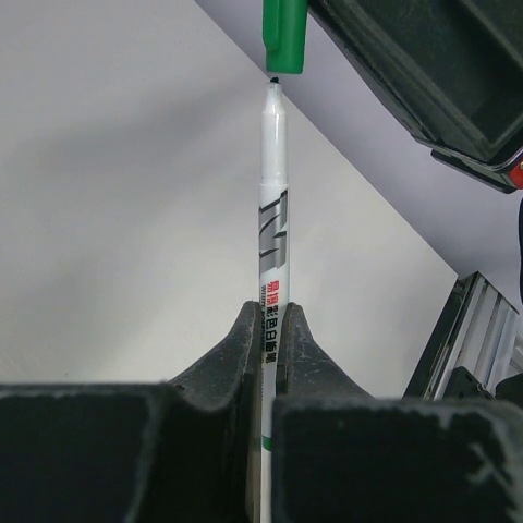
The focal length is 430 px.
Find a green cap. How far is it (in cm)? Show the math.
Pixel: (282, 15)
Opposite edges: (263, 37), (304, 37)
Size in pixels = 304 − 263 = 41 px
Physical size ≈ 1.1 cm
Distance from the camera = focal length × physical size / size in pixels = 430 × 1.1 / 41 = 11.5 cm
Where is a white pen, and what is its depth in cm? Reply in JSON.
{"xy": [272, 236], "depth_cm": 13.3}
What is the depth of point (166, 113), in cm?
47.0
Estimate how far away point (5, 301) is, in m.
0.300
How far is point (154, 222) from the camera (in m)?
0.396
